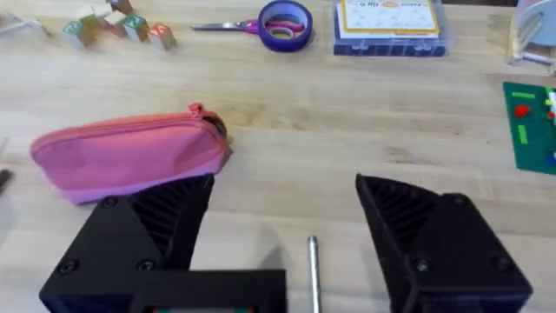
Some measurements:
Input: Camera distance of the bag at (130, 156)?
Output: 38.3 cm
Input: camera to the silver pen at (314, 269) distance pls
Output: 37.4 cm
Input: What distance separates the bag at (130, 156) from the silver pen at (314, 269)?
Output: 25.7 cm
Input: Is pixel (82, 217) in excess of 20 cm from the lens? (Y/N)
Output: Y
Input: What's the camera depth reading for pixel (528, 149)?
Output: 44.9 cm
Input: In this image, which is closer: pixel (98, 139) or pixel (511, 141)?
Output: pixel (98, 139)
